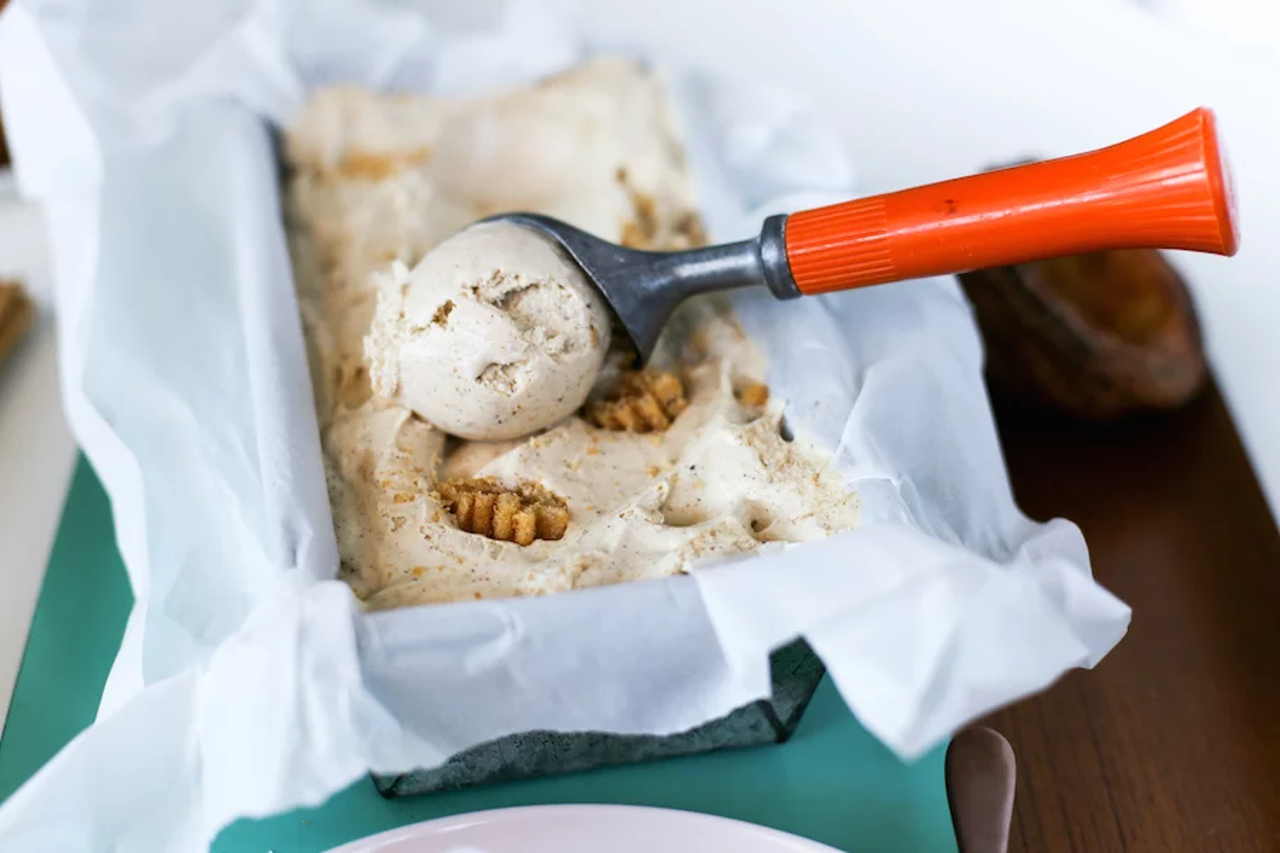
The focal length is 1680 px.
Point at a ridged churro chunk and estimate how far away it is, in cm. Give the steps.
Position in the image: (505, 509)
Opposite edges: (440, 496), (568, 522)
Size in the image = sqrt((568 - 440)**2 + (522 - 496)**2) = 131 px
Physical size ~ 3.1 cm
Depth = focal length * physical size / size in the image = 1680 * 3.1 / 131 = 39.8 cm
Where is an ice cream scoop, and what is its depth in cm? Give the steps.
Position in the image: (936, 229)
Opposite edges: (492, 218), (1226, 184)
Size in the image = sqrt((1226 - 492)**2 + (218 - 184)**2) = 735 px
Physical size ~ 17.3 cm
Depth = focal length * physical size / size in the image = 1680 * 17.3 / 735 = 39.5 cm
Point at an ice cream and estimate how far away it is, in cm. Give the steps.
Position in the image: (516, 331)
Opposite edges: (346, 88), (674, 570)
Size in the image = sqrt((674 - 346)**2 + (570 - 88)**2) = 583 px
Physical size ~ 14.6 cm
Depth = focal length * physical size / size in the image = 1680 * 14.6 / 583 = 42.1 cm
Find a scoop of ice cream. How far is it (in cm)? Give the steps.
Position in the image: (489, 334)
Opposite edges: (364, 349), (609, 320)
Size in the image = sqrt((609 - 364)**2 + (349 - 320)**2) = 247 px
Physical size ~ 6.1 cm
Depth = focal length * physical size / size in the image = 1680 * 6.1 / 247 = 41.5 cm
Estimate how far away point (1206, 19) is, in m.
0.56
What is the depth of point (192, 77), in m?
0.51
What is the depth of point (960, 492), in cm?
41.1
